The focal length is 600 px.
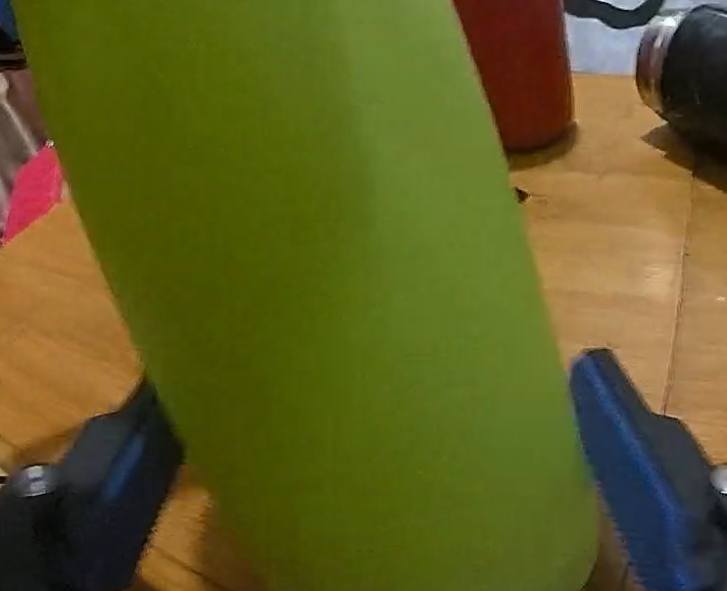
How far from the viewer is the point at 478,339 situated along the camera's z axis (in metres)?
0.078

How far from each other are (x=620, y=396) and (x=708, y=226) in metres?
0.137

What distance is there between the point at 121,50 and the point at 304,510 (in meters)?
0.064

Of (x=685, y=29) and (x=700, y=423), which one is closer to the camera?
(x=700, y=423)

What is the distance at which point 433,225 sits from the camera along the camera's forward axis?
0.073m

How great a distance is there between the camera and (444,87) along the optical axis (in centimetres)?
7.2

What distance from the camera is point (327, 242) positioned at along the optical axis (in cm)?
6.9

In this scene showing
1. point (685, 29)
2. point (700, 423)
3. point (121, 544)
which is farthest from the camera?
point (685, 29)

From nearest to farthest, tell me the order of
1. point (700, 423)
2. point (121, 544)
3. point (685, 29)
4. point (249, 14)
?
point (249, 14) → point (121, 544) → point (700, 423) → point (685, 29)

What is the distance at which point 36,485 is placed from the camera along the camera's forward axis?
7.5 centimetres

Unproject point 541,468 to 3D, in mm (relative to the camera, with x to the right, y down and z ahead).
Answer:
(27, 27, 88)

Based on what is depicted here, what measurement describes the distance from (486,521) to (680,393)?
0.304 ft

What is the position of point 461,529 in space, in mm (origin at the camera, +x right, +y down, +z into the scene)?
(14, 35, 84)

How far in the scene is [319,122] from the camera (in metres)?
0.065

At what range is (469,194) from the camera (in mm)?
76

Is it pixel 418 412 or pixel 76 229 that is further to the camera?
pixel 76 229

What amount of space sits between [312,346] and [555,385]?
0.136ft

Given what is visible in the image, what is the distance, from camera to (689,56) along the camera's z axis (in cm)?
20.2

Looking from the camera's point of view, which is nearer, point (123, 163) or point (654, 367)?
point (123, 163)

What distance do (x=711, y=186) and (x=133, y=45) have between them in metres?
0.226

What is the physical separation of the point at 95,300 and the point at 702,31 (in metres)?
0.283

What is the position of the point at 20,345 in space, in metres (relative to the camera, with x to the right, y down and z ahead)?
(-0.153, 0.027, 0.241)

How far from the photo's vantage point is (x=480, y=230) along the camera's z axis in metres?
0.077
